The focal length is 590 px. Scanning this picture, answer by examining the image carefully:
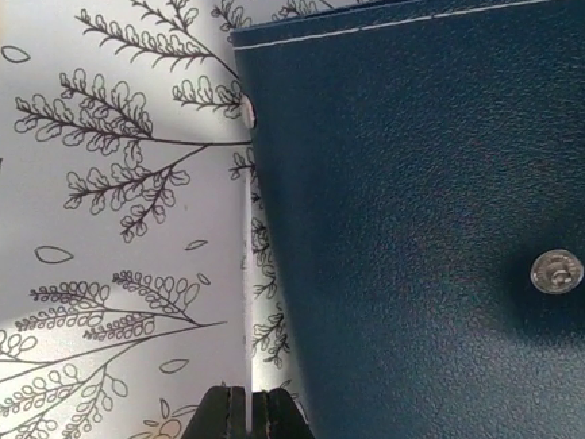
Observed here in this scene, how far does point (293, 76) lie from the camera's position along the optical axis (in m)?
0.105

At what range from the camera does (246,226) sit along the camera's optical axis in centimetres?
12.8

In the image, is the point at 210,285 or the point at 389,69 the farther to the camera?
the point at 210,285

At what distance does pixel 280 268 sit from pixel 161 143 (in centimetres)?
3.6

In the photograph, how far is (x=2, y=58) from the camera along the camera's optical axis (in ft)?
0.312

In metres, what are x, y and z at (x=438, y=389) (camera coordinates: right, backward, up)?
(0.030, -0.125, -0.035)

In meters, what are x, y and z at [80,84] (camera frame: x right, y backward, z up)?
(-0.039, -0.103, 0.025)

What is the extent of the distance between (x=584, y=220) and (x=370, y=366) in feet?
0.162

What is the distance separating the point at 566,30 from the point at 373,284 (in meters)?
0.056

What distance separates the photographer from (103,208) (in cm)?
11.0

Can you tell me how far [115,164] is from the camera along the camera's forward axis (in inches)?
4.32

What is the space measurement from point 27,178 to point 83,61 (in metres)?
0.024

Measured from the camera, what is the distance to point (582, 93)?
103 millimetres

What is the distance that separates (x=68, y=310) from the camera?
0.112 meters

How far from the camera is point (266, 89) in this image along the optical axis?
0.355 feet

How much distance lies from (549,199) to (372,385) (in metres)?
0.051

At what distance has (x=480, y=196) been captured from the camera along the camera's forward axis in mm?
110

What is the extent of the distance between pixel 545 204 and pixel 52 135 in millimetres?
90

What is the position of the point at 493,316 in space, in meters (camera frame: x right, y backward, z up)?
(0.039, -0.118, -0.019)

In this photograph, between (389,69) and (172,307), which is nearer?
(389,69)

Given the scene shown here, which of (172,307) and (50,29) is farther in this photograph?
(172,307)
